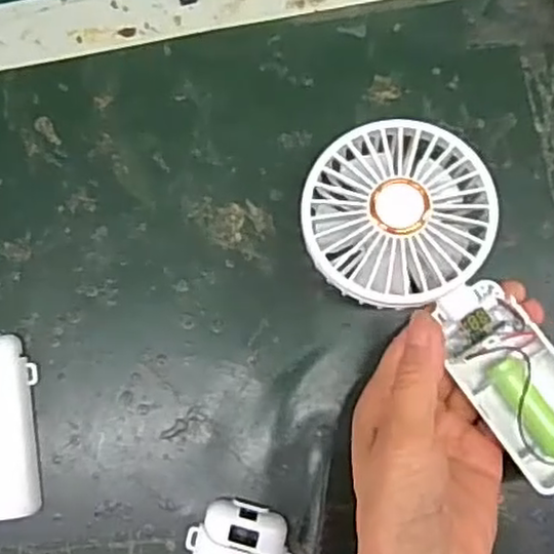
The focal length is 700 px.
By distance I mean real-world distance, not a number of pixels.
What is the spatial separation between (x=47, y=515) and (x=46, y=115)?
21.6 cm

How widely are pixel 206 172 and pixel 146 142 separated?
3.7 centimetres

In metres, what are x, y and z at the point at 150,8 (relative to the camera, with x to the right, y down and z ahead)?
(-0.071, -0.150, 0.390)

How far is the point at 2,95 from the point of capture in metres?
0.382

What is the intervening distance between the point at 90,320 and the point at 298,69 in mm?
176

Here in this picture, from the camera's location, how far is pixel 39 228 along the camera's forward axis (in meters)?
0.373

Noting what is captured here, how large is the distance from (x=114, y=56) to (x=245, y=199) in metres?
0.109

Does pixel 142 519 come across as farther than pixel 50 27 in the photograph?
No

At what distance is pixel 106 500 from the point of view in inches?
13.89

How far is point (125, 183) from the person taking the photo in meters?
0.377

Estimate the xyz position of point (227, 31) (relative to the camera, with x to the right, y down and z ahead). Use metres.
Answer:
(-0.028, -0.135, 0.387)

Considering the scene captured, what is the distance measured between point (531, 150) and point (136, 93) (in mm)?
212

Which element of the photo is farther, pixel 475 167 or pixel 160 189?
pixel 160 189

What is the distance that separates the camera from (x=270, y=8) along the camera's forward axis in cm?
38.8

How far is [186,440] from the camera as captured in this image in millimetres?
358

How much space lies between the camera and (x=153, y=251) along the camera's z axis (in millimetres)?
373

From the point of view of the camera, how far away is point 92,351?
1.198 ft

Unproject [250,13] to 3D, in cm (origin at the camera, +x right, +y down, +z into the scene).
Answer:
(-1.5, -14.5, 38.8)

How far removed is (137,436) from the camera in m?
0.359

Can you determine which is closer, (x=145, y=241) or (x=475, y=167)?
(x=475, y=167)

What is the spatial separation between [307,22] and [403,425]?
225 millimetres
